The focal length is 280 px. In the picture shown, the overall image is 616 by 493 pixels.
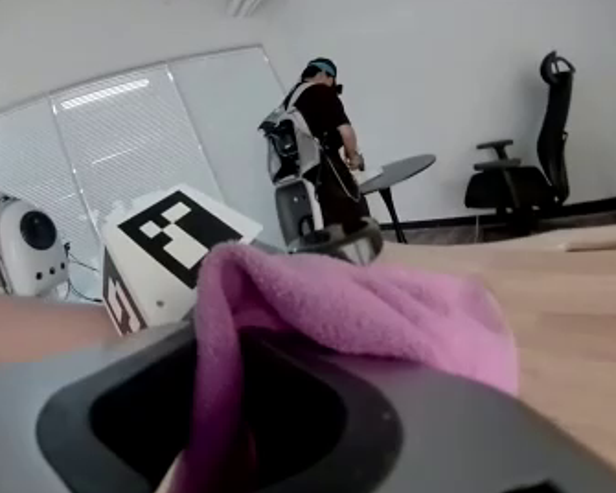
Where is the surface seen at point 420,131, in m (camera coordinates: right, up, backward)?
(0.925, 0.861, -2.112)

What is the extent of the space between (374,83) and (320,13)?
85.3 cm

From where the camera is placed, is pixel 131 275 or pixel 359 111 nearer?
pixel 131 275

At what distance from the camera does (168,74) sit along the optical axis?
6.240 ft

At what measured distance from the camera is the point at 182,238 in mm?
135

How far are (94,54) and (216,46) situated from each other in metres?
1.165

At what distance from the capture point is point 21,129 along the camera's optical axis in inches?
49.18

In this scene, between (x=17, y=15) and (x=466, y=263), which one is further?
(x=17, y=15)

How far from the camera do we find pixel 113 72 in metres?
1.607

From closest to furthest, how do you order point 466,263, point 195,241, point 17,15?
point 195,241, point 466,263, point 17,15

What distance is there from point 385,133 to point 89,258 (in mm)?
2657

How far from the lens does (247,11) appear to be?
86.21 inches

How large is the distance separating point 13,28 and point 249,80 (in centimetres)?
230.6

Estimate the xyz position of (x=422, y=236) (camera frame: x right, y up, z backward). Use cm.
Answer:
(96.9, 6.5, -242.6)

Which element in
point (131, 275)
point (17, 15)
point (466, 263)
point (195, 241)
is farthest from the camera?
point (17, 15)

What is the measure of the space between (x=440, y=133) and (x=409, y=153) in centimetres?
32.2

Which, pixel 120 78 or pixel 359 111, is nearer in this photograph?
pixel 120 78

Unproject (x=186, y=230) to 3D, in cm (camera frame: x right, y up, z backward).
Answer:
(-6.4, 0.7, -13.9)

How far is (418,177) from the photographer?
7.625 feet

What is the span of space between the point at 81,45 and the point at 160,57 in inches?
28.73

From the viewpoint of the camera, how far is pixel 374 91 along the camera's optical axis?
217.4 cm

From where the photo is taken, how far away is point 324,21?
2.072 meters

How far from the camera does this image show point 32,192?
54.73 inches
